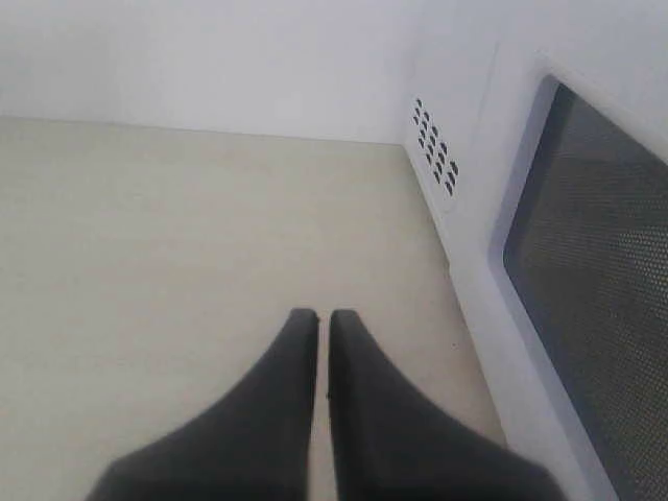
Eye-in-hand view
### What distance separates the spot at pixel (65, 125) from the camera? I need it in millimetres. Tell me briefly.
In this image, the depth of the spot at pixel (65, 125) is roughly 641 millimetres.

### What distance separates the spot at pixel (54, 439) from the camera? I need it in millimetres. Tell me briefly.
In this image, the depth of the spot at pixel (54, 439) is roughly 293 millimetres.

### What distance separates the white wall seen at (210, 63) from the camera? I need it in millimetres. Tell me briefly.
In this image, the depth of the white wall seen at (210, 63) is roughly 608 millimetres.

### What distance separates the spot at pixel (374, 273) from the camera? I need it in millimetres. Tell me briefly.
In this image, the depth of the spot at pixel (374, 273) is roughly 444 millimetres.

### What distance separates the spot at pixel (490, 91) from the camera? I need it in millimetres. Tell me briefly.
In this image, the depth of the spot at pixel (490, 91) is roughly 370 millimetres.

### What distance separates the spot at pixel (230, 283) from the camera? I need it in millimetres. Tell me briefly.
In this image, the depth of the spot at pixel (230, 283) is roughly 418 millimetres.

